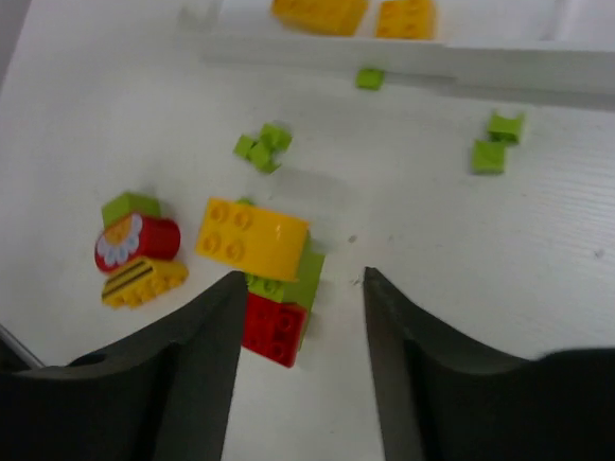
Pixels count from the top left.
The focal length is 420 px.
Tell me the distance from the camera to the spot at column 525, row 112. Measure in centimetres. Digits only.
22.0
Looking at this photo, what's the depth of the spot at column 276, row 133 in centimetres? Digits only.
28.4
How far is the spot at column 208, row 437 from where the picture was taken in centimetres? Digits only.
9.9
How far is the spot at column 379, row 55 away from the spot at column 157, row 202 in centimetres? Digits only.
21.4
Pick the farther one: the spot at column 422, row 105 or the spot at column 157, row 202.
spot at column 157, row 202
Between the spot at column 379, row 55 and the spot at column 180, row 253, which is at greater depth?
spot at column 180, row 253
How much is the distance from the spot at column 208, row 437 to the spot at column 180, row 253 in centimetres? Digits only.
24.7
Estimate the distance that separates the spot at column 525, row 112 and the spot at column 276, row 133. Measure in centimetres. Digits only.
15.3
